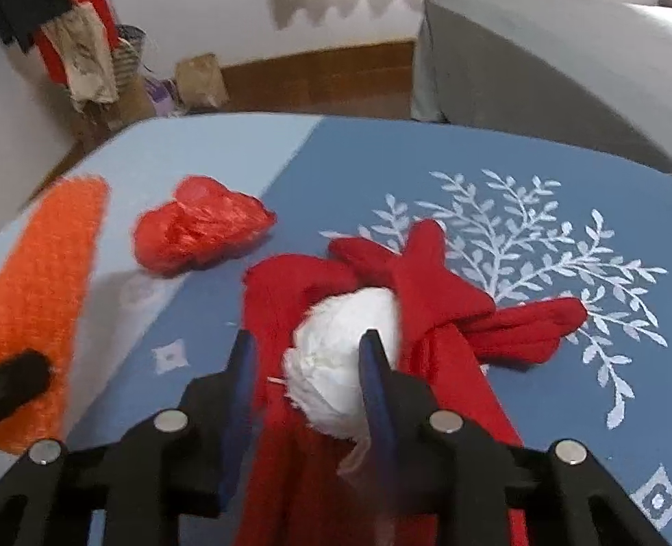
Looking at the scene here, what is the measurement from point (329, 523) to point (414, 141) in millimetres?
284

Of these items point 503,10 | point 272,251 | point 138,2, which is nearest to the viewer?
point 272,251

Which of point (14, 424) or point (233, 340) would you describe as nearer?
point (14, 424)

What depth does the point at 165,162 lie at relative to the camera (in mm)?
366

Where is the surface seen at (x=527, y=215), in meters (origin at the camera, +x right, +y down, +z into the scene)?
(0.123, -0.035, 0.248)

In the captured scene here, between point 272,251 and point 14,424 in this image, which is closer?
point 14,424

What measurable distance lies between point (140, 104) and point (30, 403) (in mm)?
1746

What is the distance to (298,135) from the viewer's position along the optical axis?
0.357m

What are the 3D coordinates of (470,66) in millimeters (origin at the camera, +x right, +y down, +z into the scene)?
(395, -580, 1054)

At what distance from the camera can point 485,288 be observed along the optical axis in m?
0.211

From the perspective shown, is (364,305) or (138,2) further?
(138,2)

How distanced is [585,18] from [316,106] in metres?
1.205

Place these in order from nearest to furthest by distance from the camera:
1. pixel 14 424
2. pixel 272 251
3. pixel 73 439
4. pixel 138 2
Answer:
pixel 14 424, pixel 73 439, pixel 272 251, pixel 138 2

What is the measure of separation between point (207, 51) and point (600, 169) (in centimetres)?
197.8

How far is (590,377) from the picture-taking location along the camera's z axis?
0.165m

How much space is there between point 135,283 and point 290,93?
6.161 ft

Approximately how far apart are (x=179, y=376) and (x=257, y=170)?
18.8cm

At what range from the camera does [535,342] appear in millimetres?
167

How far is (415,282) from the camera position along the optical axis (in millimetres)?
159

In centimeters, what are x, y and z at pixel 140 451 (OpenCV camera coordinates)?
(-3.6, 3.5, 6.9)

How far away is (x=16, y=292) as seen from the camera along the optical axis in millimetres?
125

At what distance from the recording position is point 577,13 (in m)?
0.892

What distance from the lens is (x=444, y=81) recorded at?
1305 mm
